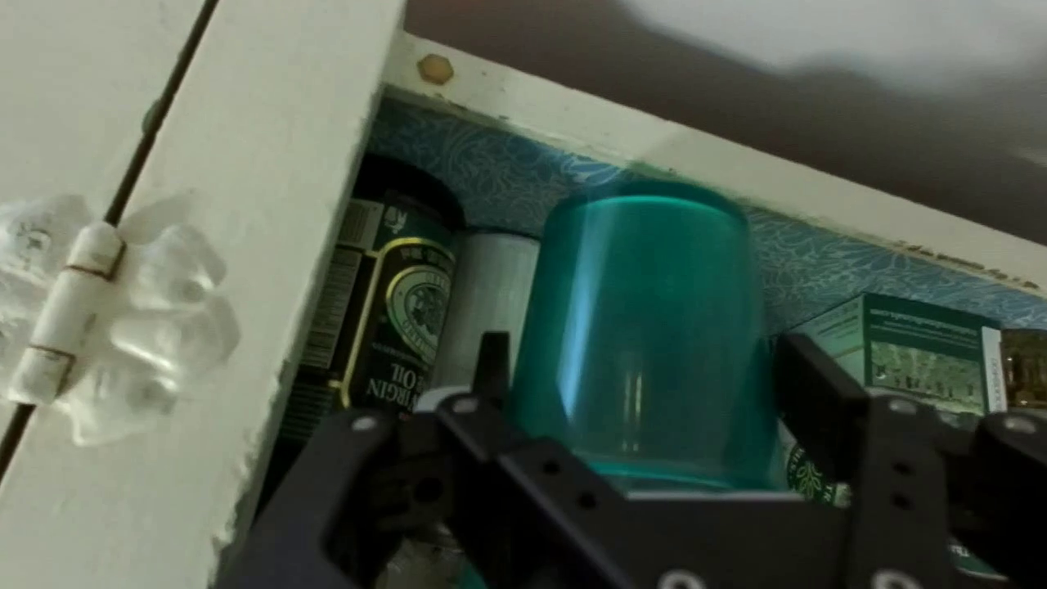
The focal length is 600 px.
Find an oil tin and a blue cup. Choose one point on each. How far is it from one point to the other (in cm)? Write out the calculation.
Oil tin: pixel (408, 302), depth ≈ 21.9 cm
Blue cup: pixel (654, 286), depth ≈ 15.8 cm
Difference in the image plane ≈ 7.7 cm
Depth difference = 21.9 - 15.8 = 6.1 cm
Distance = sqrt(difference in the image plane^2 + depth difference^2) = sqrt(7.7^2 + 6.1^2) = 9.8 cm
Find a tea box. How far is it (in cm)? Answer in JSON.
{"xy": [923, 343], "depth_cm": 26.8}
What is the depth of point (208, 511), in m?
0.127
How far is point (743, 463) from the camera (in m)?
0.140
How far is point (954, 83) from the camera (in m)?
0.277
